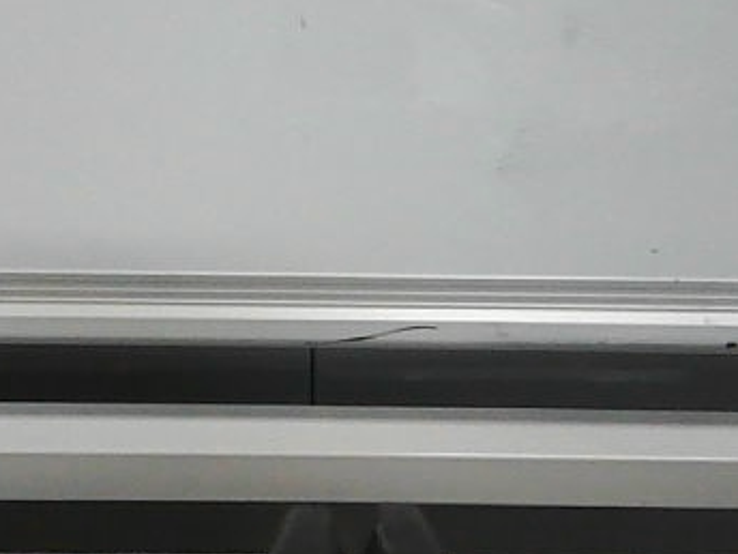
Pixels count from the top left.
Weighing pixel (305, 20) against pixel (183, 428) for camera distance, the nearer is pixel (305, 20).
The z-distance from the camera to pixel (458, 82) is 0.224m.
Measured from the camera, pixel (159, 69) is 0.221m away.
From the look of it, pixel (412, 370) is 0.272m from the camera.
The 3D distance between pixel (305, 20) and pixel (294, 230) comes to 0.050m.
In this image, the depth of pixel (507, 340) is roughly 0.261m.
The range from the camera to pixel (294, 230) is 0.244m.
